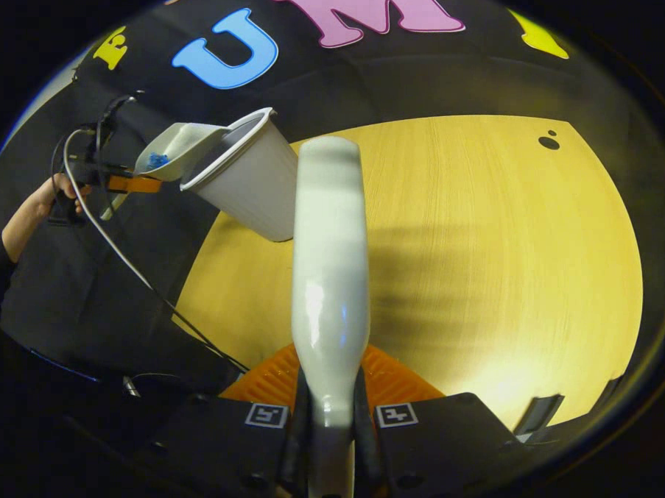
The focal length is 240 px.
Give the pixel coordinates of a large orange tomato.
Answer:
Large orange tomato not visible
